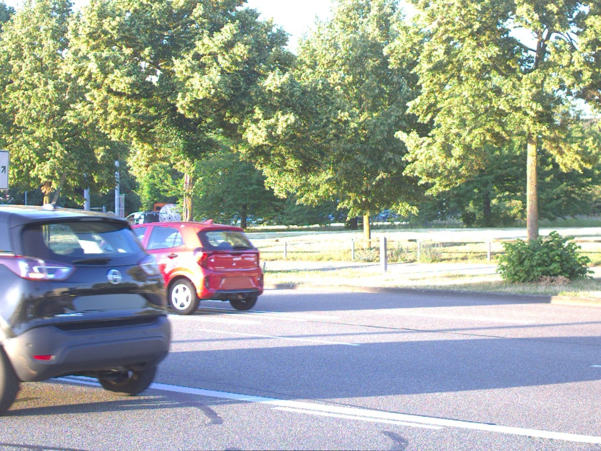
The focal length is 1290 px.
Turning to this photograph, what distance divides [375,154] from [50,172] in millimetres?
13314

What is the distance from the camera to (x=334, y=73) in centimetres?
3890

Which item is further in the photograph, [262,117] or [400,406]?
[262,117]

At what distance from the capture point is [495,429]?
9464mm

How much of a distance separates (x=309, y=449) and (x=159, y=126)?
26.4 m

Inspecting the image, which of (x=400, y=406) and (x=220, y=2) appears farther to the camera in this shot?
(x=220, y=2)

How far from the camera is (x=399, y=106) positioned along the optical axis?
39.3 meters

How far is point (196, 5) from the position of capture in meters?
32.4

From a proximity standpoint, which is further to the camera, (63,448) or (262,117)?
(262,117)

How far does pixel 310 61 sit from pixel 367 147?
3.18 meters

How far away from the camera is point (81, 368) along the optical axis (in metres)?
9.06

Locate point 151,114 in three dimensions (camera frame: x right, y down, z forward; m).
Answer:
(-3.80, -2.82, 32.79)

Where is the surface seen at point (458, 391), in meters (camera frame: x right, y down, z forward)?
(1.39, 1.45, 11.39)

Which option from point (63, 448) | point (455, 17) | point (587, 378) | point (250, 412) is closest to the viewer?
point (63, 448)

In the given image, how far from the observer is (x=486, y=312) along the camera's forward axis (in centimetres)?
2123

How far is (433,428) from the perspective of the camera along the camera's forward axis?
373 inches

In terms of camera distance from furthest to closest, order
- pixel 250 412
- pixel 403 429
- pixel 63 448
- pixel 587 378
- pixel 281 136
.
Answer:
1. pixel 281 136
2. pixel 587 378
3. pixel 250 412
4. pixel 403 429
5. pixel 63 448

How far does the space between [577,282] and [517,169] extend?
1449 inches

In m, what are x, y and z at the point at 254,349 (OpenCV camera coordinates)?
(-0.54, 1.42, 14.83)

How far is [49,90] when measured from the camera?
4342cm

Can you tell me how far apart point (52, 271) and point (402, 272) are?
2306cm

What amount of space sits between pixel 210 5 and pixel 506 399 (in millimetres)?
23198

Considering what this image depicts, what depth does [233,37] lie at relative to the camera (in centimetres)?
3183
